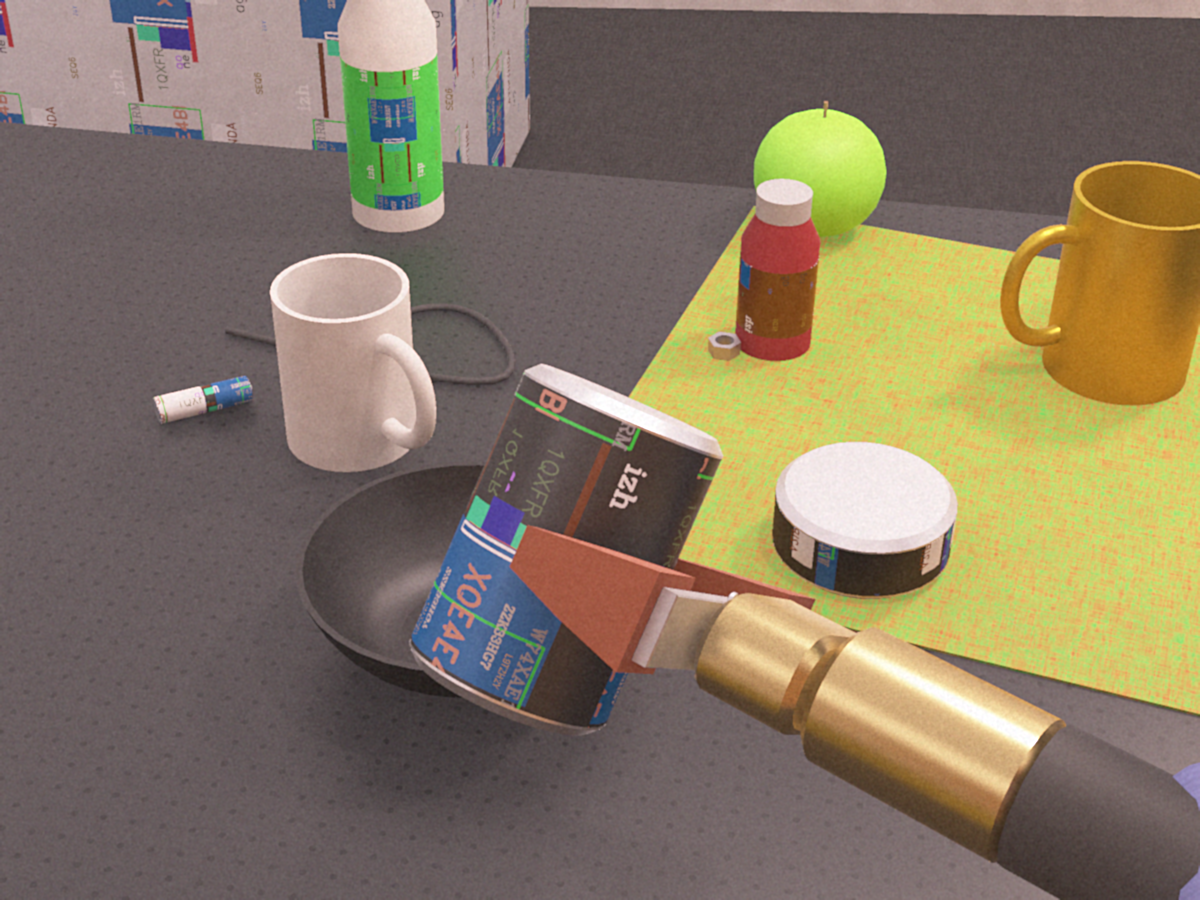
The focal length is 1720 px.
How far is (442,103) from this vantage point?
2.482 m

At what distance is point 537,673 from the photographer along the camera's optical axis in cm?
56.2

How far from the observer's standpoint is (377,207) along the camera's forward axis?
108.0 cm

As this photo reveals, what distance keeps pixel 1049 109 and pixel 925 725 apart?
2.838m

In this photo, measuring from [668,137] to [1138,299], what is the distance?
2198 millimetres

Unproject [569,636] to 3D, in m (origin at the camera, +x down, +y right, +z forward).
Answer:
(0.061, -0.010, 0.562)

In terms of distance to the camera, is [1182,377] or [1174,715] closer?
[1174,715]

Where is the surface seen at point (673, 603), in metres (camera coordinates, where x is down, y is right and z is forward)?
(0.045, 0.022, 0.510)

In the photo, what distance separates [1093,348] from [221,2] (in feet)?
5.982

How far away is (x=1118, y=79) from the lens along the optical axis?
326.8cm

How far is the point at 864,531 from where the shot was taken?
30.84 inches

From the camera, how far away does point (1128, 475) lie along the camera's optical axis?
0.881 meters

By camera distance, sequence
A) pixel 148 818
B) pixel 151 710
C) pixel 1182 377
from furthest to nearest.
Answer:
pixel 1182 377
pixel 151 710
pixel 148 818

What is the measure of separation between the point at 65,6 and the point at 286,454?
1.838m

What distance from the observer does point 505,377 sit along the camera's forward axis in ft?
3.108

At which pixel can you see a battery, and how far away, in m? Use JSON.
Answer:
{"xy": [203, 399], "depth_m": 0.911}

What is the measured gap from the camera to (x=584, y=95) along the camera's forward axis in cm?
318.0

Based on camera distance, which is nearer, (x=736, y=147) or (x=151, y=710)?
(x=151, y=710)
